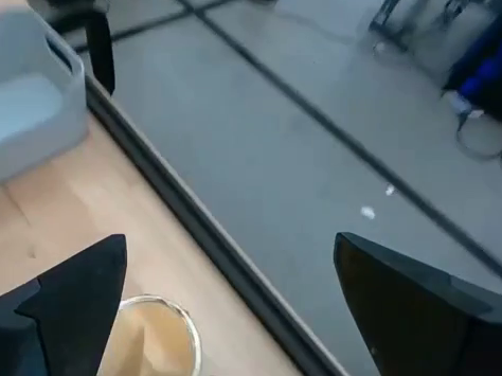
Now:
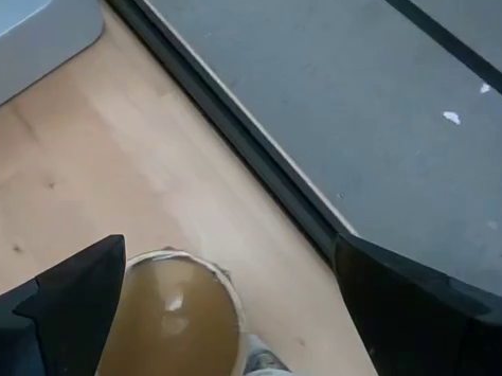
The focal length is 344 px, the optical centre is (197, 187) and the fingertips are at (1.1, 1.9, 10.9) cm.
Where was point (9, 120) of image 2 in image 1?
out of view
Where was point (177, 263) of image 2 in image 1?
[154, 305]
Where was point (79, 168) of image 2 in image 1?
[59, 243]
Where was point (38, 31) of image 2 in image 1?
[38, 133]
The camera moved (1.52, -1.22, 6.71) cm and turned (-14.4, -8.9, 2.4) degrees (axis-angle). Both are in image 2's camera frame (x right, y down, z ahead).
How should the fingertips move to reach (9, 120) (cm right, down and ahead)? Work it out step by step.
Match in image 1: out of view, so can't triangulate
Depth by eye ~ 27.1 cm
Right of the camera ~ -15.0 cm
Down from the camera ~ -5.3 cm
Offset = (right, down, depth) - fingertips = (-15.0, -5.3, 27.1) - (1.1, 1.9, 10.9) = (-16.1, -7.2, 16.2) cm
Between the fingers? no
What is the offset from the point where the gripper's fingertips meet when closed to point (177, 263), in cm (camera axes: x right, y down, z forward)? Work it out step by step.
Match in image 1: (154, 305)
Lens distortion: small
Without the rotation = (154, 305) rotated by (14.4, 8.9, -2.4) degrees = (212, 214)
Shift in y = 214 - 263 = -49 px
Pixels from centre = 214 - 187 = 27 px
Depth = (focal length * move down - pixels from centre * move ahead) / shift = (344 * (-1.22) - 27 * 6.71) / (-49) = (-419.68 - 181.17) / (-49) = -600.85 / (-49) = 12.3 cm
Right of the camera = (x - centre x) * depth / focal length = (177 - 197) * 12.3 / 344 = -0.7 cm
Down from the camera = (y - centre y) * depth / focal length = (263 - 187) * 12.3 / 344 = 2.7 cm
Offset = (right, down, depth) - fingertips = (-0.7, 2.7, 12.3) - (1.1, 1.9, 10.9) = (-1.8, 0.8, 1.4) cm
Between the fingers? maybe
